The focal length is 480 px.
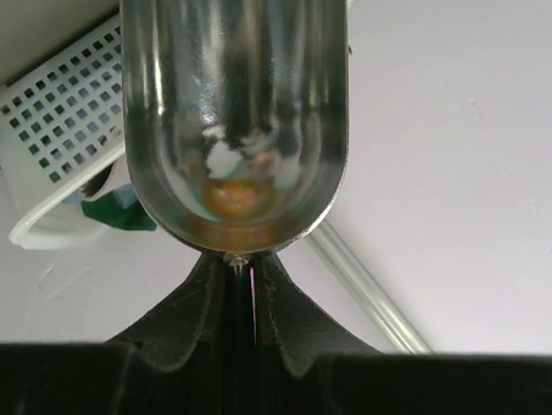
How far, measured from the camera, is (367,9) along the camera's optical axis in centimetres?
51.3

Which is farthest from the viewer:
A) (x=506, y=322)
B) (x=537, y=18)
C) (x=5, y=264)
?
(x=506, y=322)

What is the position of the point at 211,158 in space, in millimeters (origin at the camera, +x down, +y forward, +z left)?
(-11, 109, 15)

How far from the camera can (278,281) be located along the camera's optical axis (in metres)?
0.106

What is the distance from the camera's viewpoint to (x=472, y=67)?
1.591 feet

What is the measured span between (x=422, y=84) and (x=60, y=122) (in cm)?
37.6

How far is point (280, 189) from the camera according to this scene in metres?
0.109

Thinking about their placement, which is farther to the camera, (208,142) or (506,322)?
(506,322)

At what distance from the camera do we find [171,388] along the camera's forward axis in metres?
0.042

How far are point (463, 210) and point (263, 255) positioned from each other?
0.514 meters

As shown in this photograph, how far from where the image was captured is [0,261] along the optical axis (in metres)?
0.488

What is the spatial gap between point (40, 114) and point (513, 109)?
43.7 centimetres

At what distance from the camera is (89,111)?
33.7 cm

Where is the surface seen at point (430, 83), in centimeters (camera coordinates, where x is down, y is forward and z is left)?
(-13.5, 51.8, -16.8)

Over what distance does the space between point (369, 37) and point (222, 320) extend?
50.4 cm

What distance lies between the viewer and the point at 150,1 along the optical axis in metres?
0.103

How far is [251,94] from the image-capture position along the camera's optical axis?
10.6 cm

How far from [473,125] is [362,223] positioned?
0.736 ft

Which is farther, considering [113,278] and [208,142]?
[113,278]

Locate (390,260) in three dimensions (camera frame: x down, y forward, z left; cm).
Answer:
(7.5, 69.7, -16.4)

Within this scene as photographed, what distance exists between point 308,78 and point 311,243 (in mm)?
626

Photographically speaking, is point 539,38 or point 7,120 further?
point 539,38

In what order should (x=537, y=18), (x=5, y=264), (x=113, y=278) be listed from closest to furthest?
1. (x=537, y=18)
2. (x=5, y=264)
3. (x=113, y=278)
